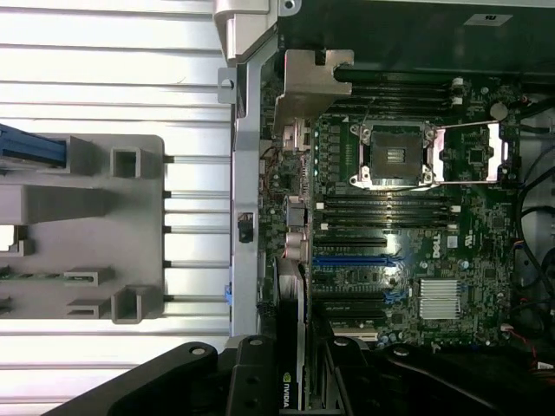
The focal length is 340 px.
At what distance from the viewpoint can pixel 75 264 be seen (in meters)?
0.38

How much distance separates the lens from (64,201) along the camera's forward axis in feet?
0.97

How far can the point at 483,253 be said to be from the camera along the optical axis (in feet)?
1.25

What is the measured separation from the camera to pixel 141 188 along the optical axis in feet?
1.25

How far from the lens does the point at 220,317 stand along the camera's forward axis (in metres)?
0.39

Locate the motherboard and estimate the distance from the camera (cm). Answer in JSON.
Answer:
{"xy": [468, 251], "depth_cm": 38.0}

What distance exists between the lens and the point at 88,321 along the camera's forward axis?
1.271 ft

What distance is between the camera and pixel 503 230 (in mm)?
381

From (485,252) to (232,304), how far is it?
1.007 ft

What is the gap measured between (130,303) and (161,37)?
0.968 ft

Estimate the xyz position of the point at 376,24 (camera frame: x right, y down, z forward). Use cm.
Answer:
(7.9, -14.8, 26.6)

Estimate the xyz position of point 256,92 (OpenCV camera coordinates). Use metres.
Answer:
(-0.014, -0.082, 0.233)

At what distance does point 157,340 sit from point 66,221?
168mm

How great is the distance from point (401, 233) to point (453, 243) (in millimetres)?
61

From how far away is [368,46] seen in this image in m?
0.31
